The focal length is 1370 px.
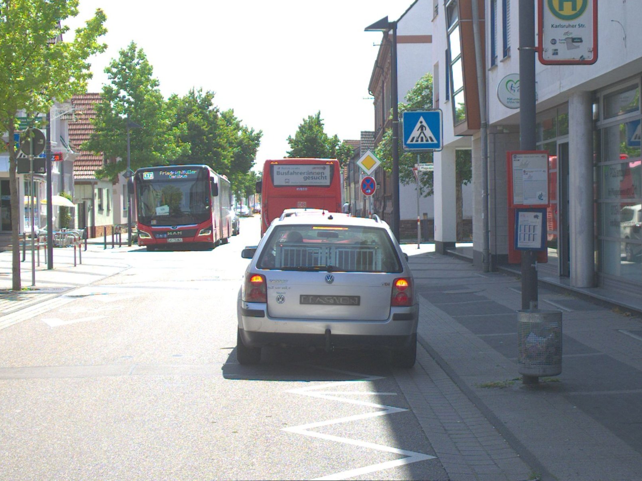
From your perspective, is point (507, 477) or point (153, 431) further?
point (153, 431)

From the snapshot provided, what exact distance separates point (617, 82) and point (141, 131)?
47.5m

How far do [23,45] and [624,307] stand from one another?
496 inches

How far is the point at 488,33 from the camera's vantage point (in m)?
29.8

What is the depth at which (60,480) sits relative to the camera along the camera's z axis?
24.9 feet

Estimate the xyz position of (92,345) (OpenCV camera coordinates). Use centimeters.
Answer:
(-254, 116, 1531)

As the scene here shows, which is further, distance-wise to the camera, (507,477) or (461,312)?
(461,312)

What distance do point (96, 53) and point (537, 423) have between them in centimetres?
1914

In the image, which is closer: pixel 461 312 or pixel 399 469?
pixel 399 469

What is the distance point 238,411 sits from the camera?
1022 cm

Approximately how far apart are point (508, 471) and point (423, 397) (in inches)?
121

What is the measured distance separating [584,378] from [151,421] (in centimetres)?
420

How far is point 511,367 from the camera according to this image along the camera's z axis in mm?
13060

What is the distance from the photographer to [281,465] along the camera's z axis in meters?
8.14

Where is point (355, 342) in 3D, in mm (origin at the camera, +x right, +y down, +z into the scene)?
(309, 896, 12224)

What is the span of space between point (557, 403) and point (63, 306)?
42.5 feet

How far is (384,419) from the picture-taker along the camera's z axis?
9.93 metres

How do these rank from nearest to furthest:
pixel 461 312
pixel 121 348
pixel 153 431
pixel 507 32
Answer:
pixel 153 431 → pixel 121 348 → pixel 461 312 → pixel 507 32

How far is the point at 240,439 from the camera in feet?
29.3

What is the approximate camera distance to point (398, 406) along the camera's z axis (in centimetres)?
1064

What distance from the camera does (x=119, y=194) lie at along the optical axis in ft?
245

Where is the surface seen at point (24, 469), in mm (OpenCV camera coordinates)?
(-1709, 1312, 7924)

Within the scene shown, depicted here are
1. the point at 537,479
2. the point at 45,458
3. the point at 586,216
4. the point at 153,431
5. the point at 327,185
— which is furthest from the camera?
the point at 327,185
